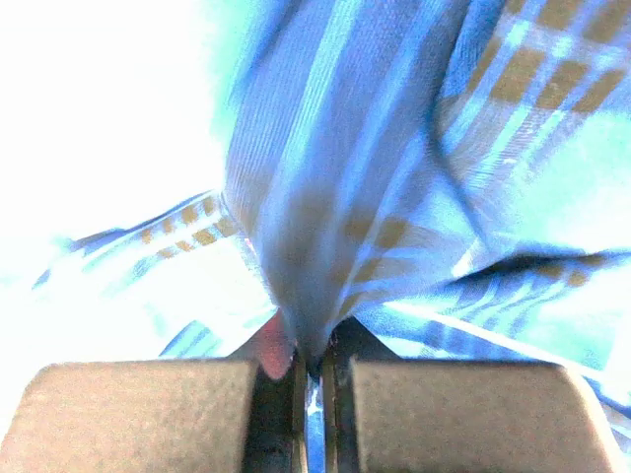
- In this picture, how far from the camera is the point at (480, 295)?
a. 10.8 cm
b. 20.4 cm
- b
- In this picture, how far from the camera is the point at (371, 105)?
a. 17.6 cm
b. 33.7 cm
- a
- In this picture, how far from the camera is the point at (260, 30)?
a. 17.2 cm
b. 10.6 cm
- a
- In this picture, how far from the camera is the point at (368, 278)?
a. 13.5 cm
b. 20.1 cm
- b
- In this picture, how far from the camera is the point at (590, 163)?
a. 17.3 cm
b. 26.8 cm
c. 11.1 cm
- a
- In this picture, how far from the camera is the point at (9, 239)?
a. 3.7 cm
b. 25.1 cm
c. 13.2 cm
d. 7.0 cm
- b
